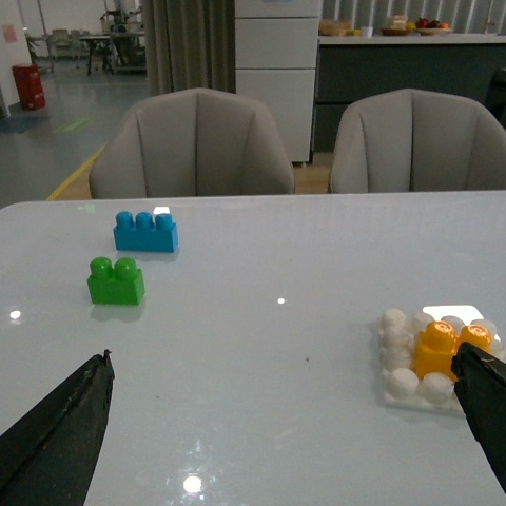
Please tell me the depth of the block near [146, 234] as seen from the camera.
It's 66.2 centimetres away.
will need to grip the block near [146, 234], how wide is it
About 6.3 centimetres, judging by the image.
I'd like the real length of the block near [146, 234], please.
Estimated 10.0 centimetres.
